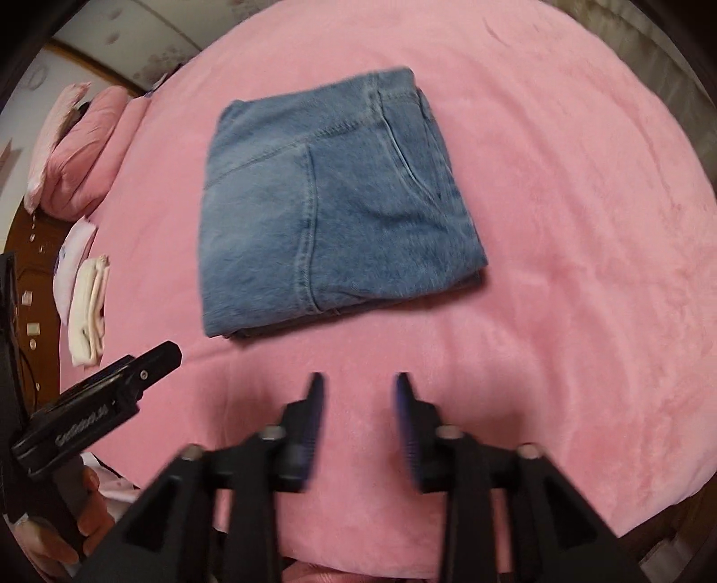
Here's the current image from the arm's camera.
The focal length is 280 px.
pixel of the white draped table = Can't see any white draped table
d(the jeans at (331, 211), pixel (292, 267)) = 5.3 centimeters
